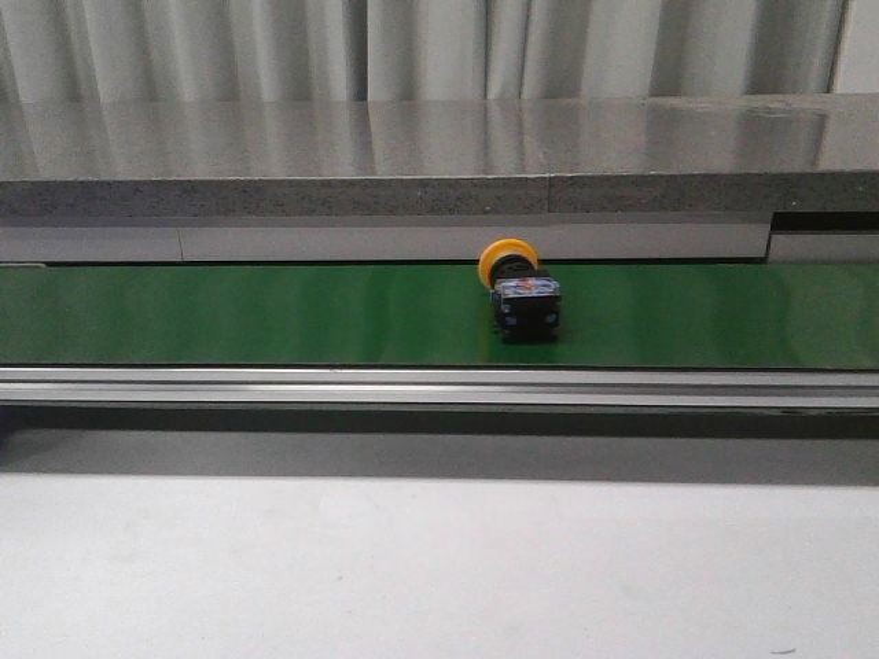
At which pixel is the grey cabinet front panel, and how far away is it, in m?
(609, 242), 0.680 m
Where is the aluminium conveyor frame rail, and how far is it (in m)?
(19, 385), 0.376 m
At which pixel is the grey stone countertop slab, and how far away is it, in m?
(61, 158), 1.300 m
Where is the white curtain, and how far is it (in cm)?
(51, 50), 125.4 cm
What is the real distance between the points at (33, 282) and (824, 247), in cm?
69.8
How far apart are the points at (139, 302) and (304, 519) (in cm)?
19.4
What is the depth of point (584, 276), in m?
0.462
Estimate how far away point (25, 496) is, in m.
0.370
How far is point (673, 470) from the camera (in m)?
0.381
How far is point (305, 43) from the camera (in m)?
1.280
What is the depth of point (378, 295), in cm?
44.7
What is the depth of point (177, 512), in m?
0.356
